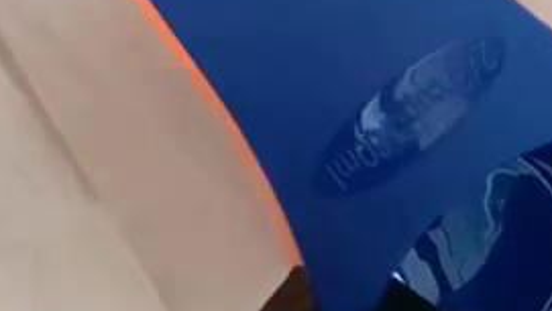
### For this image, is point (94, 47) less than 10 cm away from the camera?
nope

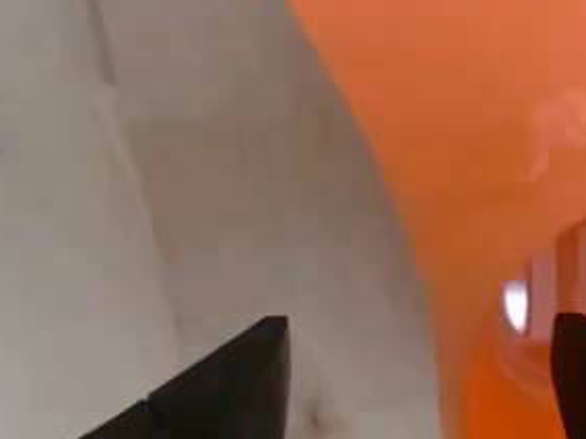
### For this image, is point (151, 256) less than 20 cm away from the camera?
yep

